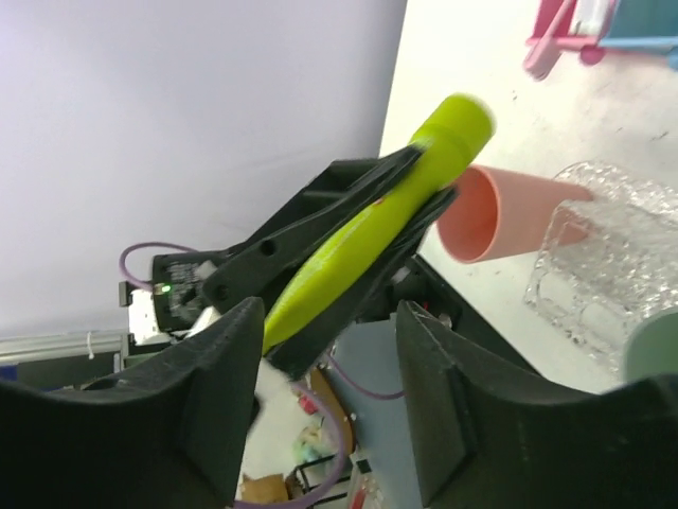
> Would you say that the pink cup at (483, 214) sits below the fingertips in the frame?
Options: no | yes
no
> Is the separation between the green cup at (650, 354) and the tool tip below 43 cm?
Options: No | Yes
Yes
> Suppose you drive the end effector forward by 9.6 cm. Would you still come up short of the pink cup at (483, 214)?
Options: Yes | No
Yes
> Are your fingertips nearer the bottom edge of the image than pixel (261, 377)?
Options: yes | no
no
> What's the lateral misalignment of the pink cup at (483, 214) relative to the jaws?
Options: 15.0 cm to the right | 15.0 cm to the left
15.0 cm to the right
